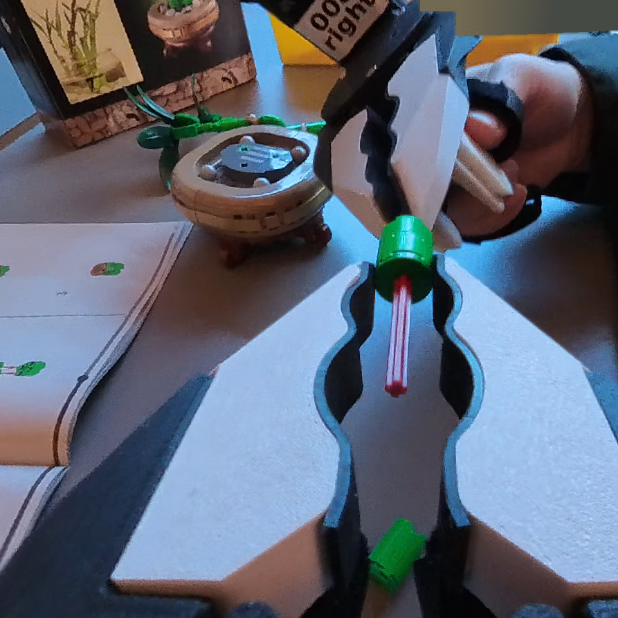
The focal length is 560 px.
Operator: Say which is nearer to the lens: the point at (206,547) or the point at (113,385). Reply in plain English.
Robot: The point at (206,547) is closer.
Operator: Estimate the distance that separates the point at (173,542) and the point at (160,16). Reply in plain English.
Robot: approx 52.5 cm
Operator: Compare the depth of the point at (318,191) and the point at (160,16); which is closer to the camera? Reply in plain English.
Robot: The point at (318,191) is nearer.
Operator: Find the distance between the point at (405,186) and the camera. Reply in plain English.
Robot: It's 17.1 cm away.
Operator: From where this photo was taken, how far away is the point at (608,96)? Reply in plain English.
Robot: Roughly 27.7 cm from the viewpoint.
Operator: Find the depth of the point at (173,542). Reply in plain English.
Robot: Around 7.2 cm.
